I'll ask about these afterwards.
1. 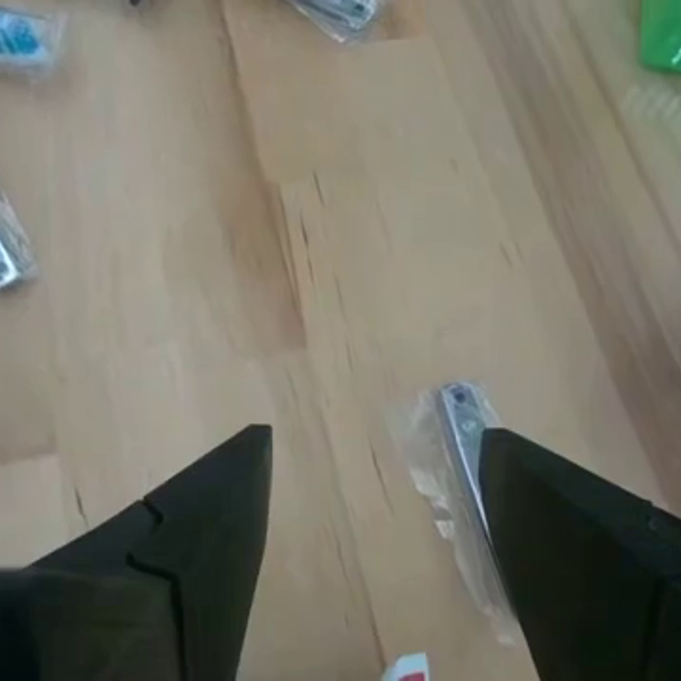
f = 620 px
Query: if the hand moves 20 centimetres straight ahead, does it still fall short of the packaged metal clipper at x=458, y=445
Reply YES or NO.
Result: NO.
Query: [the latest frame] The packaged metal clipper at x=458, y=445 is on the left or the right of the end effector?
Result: The lateral correction needed for the packaged metal clipper at x=458, y=445 is to the right.
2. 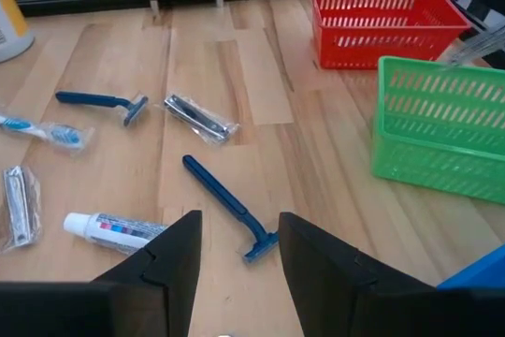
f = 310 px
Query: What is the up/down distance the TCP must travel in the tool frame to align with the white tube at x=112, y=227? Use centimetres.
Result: In the gripper frame, the white tube at x=112, y=227's up/down displacement from the approach line is 6.0 centimetres down.
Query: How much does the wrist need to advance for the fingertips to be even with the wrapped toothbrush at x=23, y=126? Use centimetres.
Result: The forward offset of the wrapped toothbrush at x=23, y=126 from the gripper's fingertips along the approach axis is 20.8 centimetres.
